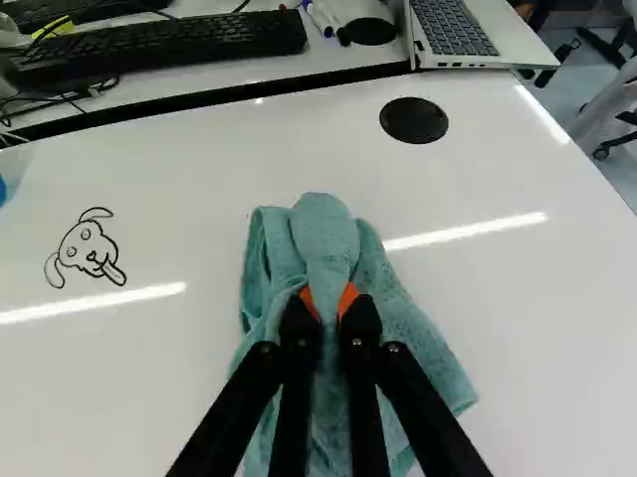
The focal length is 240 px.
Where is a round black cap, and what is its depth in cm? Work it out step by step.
Pixel: (413, 120)
Edge pixels: (379, 120), (448, 120)
Size in the image = 448 - 379 = 69 px
Real size ≈ 9.1 cm
Distance from the camera = focal length × real size / size in the image = 240 × 9.1 / 69 = 31.7 cm
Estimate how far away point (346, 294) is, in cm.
14.2
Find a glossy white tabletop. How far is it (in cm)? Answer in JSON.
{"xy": [150, 387], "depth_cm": 18.8}
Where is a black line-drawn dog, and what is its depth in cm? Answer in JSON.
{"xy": [90, 249], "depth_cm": 24.1}
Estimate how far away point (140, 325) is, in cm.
21.0
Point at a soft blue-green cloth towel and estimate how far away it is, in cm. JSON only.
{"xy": [324, 233], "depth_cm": 16.6}
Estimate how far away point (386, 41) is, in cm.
38.5
